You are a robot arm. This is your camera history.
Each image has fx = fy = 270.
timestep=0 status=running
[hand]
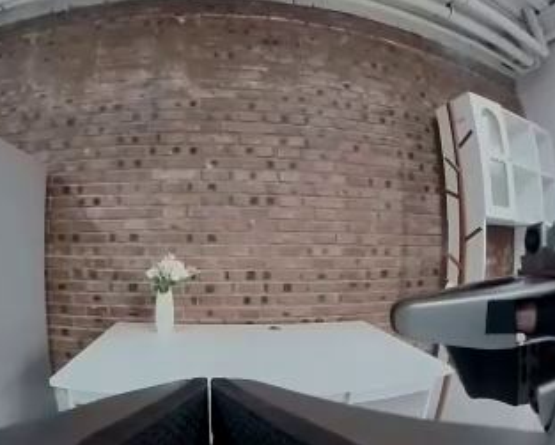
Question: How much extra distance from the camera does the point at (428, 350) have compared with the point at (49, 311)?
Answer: 53.2 centimetres

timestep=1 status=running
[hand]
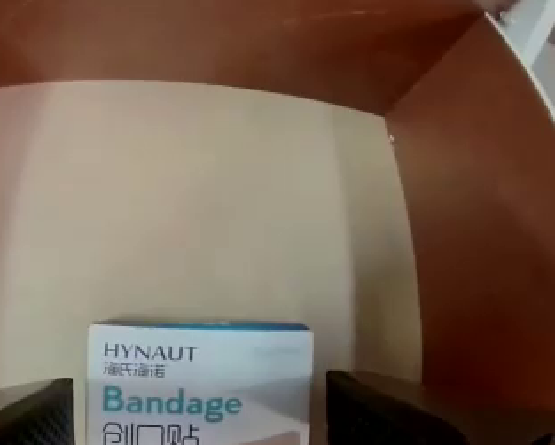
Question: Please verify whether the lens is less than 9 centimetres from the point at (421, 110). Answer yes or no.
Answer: no

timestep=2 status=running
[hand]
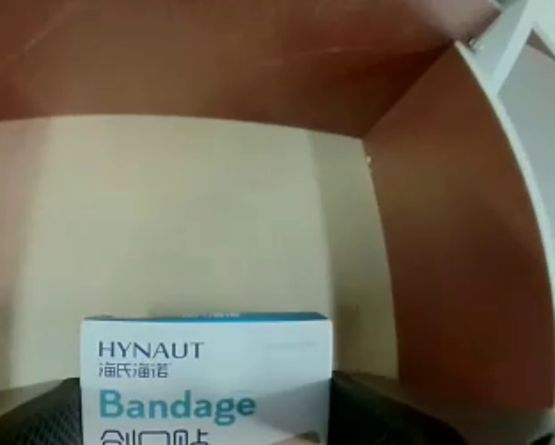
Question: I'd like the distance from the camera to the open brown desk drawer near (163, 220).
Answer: 12.8 centimetres

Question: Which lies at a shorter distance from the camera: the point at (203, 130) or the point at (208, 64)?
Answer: the point at (208, 64)

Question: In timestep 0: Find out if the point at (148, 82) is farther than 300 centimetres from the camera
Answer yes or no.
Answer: no

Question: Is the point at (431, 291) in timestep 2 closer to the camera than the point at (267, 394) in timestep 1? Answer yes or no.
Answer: no

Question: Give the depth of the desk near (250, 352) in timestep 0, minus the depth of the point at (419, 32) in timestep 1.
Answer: 77.1 centimetres

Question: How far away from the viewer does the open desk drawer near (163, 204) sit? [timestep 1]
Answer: 11.3 centimetres

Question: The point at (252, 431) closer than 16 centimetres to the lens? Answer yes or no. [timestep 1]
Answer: yes

